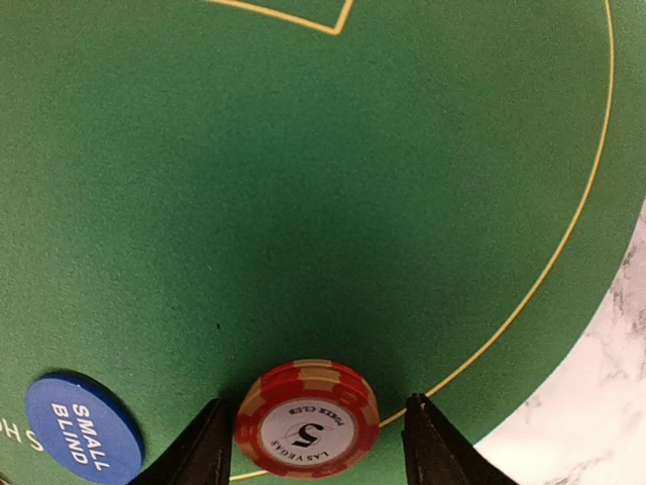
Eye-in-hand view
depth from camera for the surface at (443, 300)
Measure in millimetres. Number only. 93
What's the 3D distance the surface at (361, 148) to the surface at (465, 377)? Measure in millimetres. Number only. 78
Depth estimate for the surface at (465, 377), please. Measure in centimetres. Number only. 9.9
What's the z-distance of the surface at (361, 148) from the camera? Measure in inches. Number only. 3.3
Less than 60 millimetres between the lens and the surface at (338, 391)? No.
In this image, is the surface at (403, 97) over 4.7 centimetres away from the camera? Yes.
